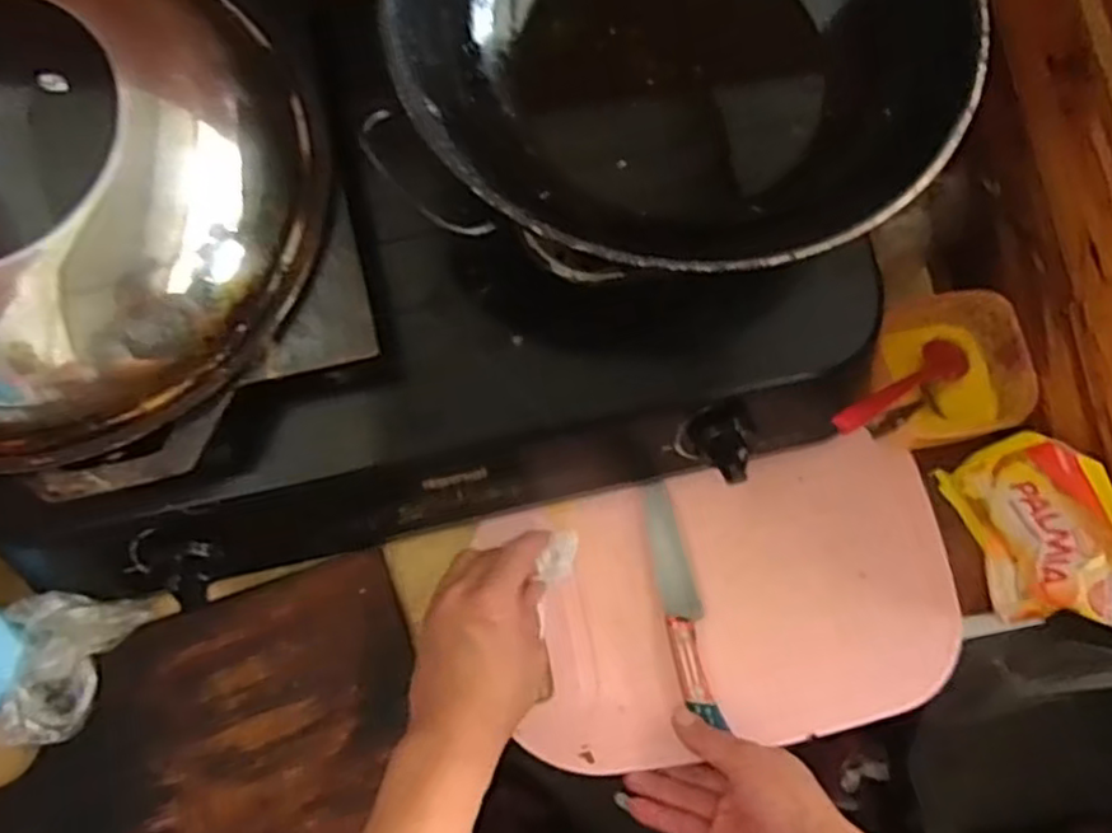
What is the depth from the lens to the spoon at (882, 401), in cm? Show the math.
Edges: (832, 421), (965, 351)
True span across the view ≈ 10.1 cm
Span in pixels = sqrt((965 - 832)^2 + (421 - 351)^2) = 150 px
Focal length ≈ 830 px
Depth = focal length * true span / span in pixels = 830 * 10.1 / 150 = 55.9 cm
